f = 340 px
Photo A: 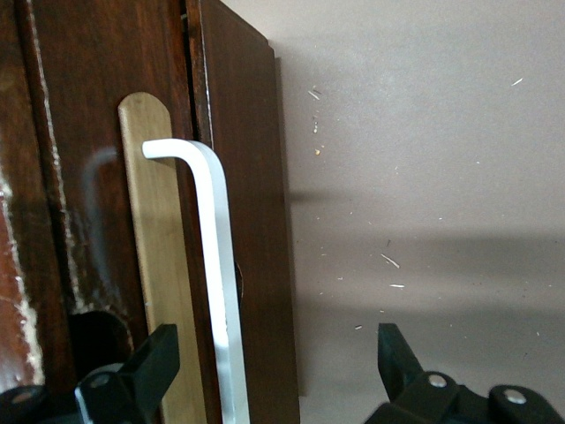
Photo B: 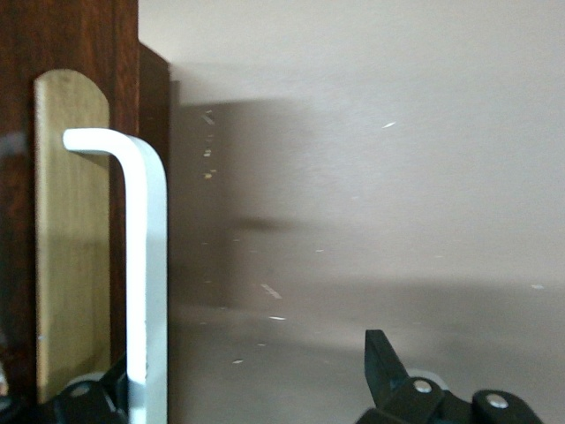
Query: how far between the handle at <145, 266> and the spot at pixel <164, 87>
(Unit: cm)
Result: 21.1
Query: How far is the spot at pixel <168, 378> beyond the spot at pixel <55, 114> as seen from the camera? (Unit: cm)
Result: 17.0
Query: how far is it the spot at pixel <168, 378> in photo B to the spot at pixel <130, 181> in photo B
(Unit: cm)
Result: 23.7
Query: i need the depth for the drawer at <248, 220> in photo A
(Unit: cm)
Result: 22.1
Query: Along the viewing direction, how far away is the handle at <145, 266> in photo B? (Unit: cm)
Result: 11.2
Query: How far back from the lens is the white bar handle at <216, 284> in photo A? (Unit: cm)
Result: 14.0
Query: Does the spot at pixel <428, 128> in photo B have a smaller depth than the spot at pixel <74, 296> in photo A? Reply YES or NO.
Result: NO
